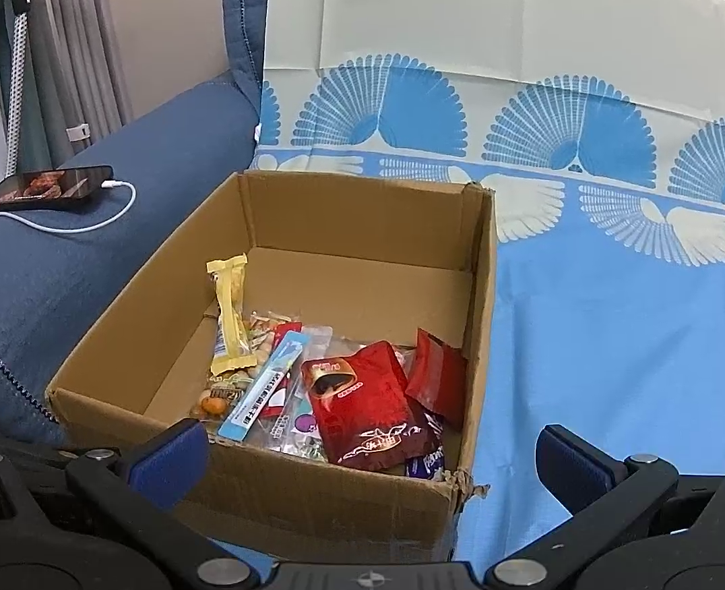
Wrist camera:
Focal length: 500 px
**Question:** Pixel (483, 520) vs the blue cover @ (680, 340): is the first one farther from the camera? Yes or no?
**Answer:** No

**Question:** Range to pixel (227, 394)?
**Answer:** ~38.4 centimetres

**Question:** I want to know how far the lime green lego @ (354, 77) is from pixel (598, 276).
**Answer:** This image doesn't seem to have a lime green lego in it.

